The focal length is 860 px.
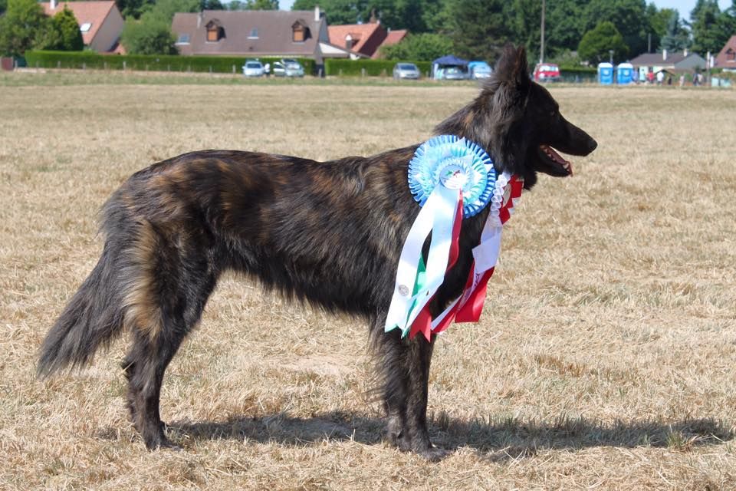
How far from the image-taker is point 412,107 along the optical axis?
2867 centimetres

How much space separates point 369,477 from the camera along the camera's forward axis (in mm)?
4004

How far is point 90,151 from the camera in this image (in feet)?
47.5

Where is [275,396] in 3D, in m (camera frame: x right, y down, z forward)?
(-0.53, 0.87, 4.96)

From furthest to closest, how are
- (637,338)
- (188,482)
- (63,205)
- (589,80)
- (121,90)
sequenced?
(589,80)
(121,90)
(63,205)
(637,338)
(188,482)

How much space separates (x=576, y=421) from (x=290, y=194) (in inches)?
78.8

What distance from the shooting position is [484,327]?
20.4 feet

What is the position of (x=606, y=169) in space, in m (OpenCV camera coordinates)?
(3.56, -1.13, 12.84)

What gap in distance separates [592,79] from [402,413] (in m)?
77.4

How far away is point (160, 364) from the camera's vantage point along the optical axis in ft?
13.5

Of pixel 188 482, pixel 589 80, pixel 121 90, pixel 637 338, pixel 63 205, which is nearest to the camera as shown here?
pixel 188 482

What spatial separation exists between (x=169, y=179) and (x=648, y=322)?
157 inches

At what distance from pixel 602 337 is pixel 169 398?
119 inches

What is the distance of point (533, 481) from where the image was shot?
13.1 feet

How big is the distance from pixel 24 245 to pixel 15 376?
10.9 ft

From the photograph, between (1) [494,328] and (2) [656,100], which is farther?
(2) [656,100]

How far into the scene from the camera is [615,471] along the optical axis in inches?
160

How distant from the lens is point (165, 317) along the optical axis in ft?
13.4

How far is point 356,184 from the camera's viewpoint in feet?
14.0

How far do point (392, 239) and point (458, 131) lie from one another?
0.64 m

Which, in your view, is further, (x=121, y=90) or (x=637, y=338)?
(x=121, y=90)

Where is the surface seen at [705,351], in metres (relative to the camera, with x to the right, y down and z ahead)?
(2.26, 0.71, 5.73)
